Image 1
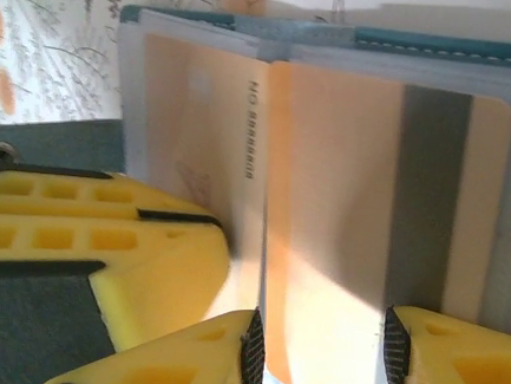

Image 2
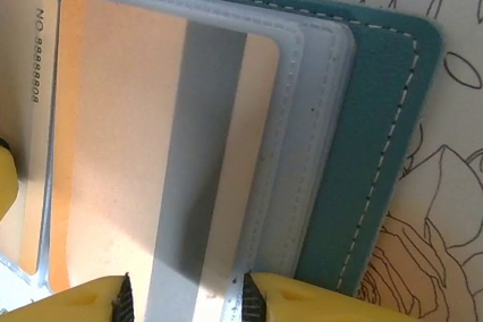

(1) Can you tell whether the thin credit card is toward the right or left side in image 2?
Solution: Left
